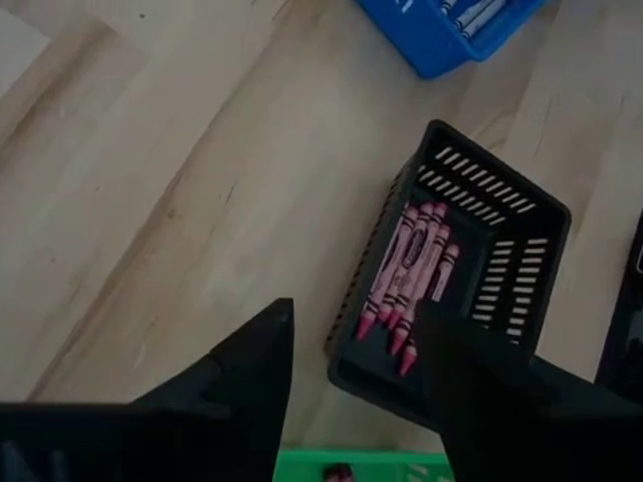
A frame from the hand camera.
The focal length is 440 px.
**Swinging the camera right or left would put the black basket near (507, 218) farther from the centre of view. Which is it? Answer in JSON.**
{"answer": "left"}

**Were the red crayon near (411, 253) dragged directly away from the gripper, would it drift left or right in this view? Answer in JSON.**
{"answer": "right"}

